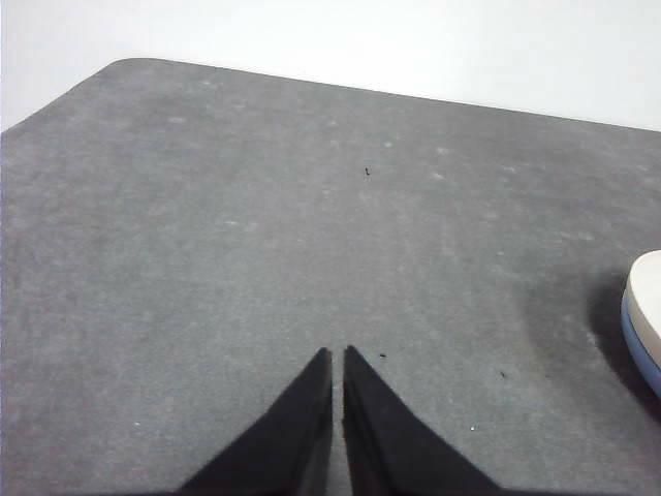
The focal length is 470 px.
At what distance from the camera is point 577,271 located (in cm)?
38.5

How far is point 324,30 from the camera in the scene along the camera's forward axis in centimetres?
66.5

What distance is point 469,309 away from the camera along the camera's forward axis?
12.78 inches

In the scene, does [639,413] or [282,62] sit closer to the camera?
[639,413]

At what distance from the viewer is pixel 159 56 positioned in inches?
26.77

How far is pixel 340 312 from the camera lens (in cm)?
30.3

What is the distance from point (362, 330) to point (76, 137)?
344 mm

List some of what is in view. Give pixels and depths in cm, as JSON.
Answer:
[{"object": "blue plate", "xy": [640, 357], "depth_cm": 27.4}]

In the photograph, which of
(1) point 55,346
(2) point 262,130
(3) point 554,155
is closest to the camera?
(1) point 55,346

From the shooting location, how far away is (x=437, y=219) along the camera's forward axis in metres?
0.421

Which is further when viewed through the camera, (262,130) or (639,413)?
(262,130)

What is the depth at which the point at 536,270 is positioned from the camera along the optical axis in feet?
1.233

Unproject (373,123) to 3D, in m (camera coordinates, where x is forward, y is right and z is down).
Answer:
(0.597, 0.045, -0.159)

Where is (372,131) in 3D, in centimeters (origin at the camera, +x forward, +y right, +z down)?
(57.3, 4.1, -14.3)

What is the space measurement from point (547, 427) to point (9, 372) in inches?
11.00

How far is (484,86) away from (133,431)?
67.2cm

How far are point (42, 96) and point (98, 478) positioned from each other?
0.671 metres

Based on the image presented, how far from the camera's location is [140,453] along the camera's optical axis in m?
0.211
